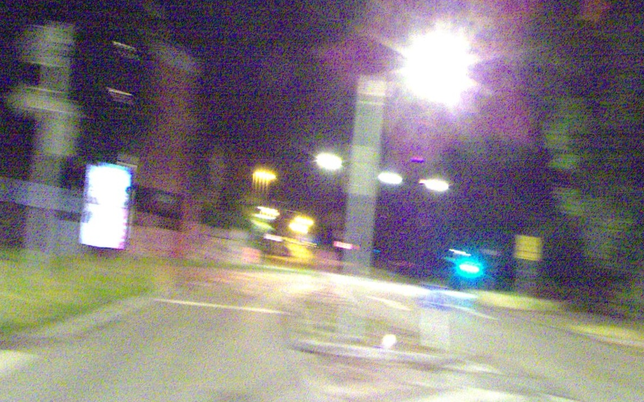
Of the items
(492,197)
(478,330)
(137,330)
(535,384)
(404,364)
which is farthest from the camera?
(492,197)

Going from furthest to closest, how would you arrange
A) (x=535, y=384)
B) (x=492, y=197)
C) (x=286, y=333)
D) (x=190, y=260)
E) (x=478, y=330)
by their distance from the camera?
1. (x=492, y=197)
2. (x=190, y=260)
3. (x=478, y=330)
4. (x=286, y=333)
5. (x=535, y=384)

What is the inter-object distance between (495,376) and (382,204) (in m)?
56.2

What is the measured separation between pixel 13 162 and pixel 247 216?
25408mm

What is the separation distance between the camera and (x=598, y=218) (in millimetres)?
15346

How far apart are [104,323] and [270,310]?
4865mm

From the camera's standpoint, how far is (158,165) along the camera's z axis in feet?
133

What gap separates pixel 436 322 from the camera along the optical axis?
14472 millimetres

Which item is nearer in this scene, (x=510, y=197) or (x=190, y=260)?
(x=190, y=260)

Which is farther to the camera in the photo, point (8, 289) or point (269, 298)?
point (269, 298)

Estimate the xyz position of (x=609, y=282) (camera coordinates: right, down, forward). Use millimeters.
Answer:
(14108, 3779, 26402)

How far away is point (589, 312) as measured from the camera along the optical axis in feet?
77.9

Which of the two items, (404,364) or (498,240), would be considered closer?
(404,364)

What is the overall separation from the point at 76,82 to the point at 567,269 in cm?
2442

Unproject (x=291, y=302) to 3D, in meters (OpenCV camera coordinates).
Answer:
(-0.82, 2.73, 15.92)

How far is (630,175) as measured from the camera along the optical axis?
1457 cm

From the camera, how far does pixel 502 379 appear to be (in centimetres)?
750

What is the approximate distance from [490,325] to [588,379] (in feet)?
24.2

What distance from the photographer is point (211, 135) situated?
54.9 meters

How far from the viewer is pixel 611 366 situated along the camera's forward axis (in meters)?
9.56

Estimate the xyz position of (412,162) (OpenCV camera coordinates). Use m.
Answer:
(12.66, -5.09, 79.31)

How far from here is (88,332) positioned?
826cm

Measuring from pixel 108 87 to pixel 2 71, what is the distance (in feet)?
8.54
